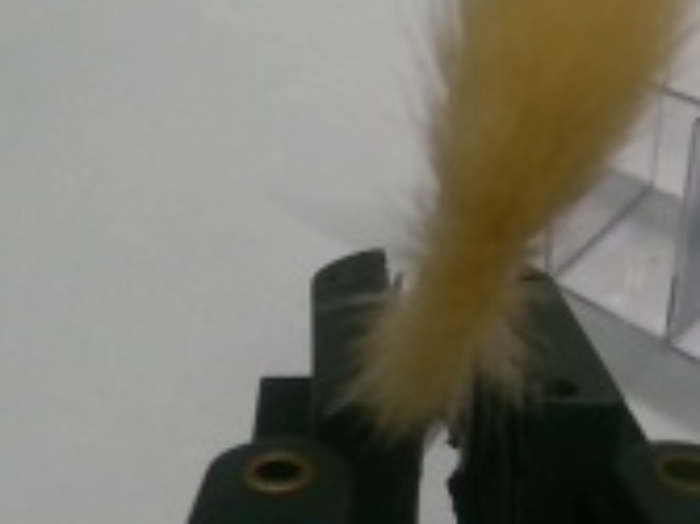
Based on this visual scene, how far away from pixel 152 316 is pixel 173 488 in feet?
0.23

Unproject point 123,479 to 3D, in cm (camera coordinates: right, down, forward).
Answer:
(-6.5, 6.3, 26.0)

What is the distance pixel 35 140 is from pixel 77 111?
23mm

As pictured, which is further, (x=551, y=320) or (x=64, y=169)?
(x=64, y=169)

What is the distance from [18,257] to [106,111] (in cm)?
8.9

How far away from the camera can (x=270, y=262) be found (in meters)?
0.31

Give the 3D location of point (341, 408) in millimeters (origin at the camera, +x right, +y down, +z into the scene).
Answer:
(-1, 13, 82)

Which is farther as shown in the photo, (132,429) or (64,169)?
(64,169)

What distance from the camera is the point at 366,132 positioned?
35.6 centimetres

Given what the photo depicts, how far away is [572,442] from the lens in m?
0.08

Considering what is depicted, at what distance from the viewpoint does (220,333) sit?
0.29 meters

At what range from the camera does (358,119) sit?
36.2cm

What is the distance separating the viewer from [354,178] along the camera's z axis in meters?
0.34

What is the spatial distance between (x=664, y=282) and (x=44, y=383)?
0.629 feet

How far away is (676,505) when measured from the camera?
0.07m

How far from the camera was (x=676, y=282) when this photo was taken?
240mm
